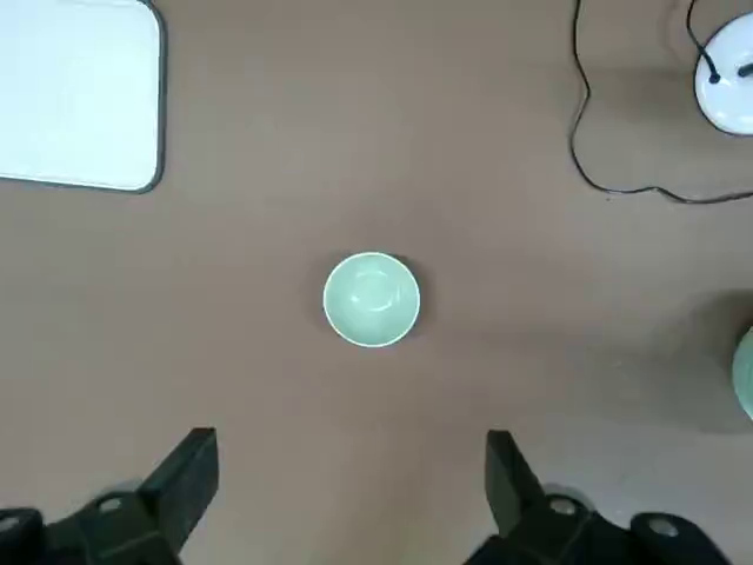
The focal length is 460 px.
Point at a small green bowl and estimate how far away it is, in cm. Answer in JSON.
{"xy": [372, 294], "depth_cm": 61.8}
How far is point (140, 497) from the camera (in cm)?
10.3
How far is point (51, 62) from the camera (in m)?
0.595
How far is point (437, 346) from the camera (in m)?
0.630
